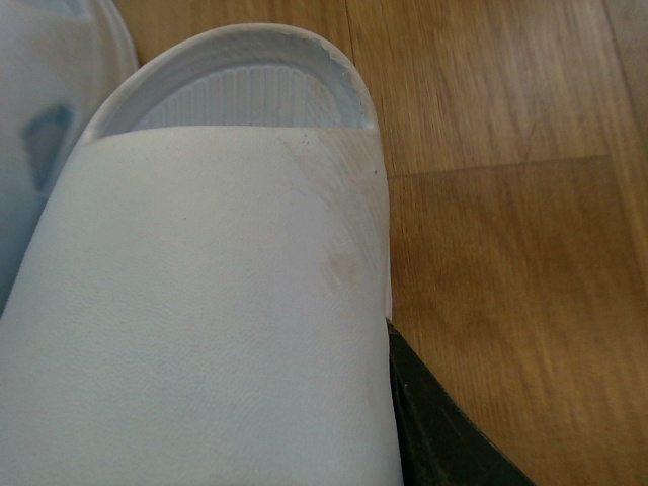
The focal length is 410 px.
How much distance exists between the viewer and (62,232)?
73mm

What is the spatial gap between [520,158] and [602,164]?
3.6 cm

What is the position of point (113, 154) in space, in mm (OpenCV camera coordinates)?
(-40, -18, 76)

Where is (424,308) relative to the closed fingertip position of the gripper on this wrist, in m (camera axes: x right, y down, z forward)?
(0.028, 0.000, 0.046)

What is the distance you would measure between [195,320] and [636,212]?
0.591 feet

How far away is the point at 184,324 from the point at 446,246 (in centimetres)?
11.4

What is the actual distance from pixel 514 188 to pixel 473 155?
2.1cm

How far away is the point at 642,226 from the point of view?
162 mm

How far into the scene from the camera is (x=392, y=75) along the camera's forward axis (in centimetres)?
16.8

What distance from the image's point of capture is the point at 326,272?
70 millimetres

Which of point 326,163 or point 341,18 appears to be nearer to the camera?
point 326,163

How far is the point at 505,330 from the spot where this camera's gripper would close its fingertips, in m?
0.075

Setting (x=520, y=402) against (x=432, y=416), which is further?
(x=520, y=402)

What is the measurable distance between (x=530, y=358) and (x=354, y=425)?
0.366ft

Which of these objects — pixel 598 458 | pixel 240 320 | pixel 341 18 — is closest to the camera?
pixel 240 320

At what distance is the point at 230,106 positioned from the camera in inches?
3.88

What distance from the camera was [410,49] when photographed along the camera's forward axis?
0.172m

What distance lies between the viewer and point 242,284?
0.065 m

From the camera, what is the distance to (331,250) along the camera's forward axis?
0.071 metres

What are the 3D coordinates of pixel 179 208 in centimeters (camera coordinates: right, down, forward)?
(-2.4, -0.7, 6.9)

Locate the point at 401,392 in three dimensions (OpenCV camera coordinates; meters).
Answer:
(0.013, 0.025, 0.069)

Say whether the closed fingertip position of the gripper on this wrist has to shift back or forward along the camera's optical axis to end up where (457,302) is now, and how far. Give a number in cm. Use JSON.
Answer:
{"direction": "forward", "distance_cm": 4.7}

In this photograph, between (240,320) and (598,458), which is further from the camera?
(598,458)

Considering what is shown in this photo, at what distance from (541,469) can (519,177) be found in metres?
0.108

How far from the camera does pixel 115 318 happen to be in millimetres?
64

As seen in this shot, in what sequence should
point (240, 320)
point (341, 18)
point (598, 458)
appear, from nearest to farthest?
point (240, 320)
point (598, 458)
point (341, 18)

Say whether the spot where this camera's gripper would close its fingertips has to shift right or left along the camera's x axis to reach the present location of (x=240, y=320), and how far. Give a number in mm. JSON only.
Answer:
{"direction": "left", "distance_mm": 22}
